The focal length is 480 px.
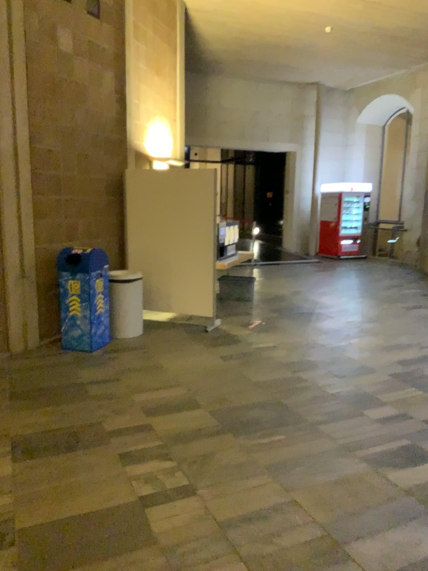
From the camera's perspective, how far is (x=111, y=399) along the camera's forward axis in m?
3.73

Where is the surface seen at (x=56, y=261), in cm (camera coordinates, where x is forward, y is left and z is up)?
(500, 165, 19)

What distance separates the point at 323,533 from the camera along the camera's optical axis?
224 centimetres

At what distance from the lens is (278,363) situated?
15.0 feet

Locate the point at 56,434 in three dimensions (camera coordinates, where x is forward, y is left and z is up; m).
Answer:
(3.13, 1.03, -1.02)

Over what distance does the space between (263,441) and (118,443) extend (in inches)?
36.7

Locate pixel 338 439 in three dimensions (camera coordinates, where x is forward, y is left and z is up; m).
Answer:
(3.15, -0.83, -1.06)

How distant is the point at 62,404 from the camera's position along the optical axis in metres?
3.62

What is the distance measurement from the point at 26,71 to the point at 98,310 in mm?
2402

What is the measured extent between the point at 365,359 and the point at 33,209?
11.9 feet

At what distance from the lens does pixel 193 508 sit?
2.43 meters

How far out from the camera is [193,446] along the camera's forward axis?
3.03 metres

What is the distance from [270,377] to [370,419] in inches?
40.2

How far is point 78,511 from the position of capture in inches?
94.3

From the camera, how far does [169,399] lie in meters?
3.74

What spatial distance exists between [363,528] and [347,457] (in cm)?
67

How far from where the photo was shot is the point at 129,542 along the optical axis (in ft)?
7.17

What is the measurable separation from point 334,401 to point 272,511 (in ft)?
4.92
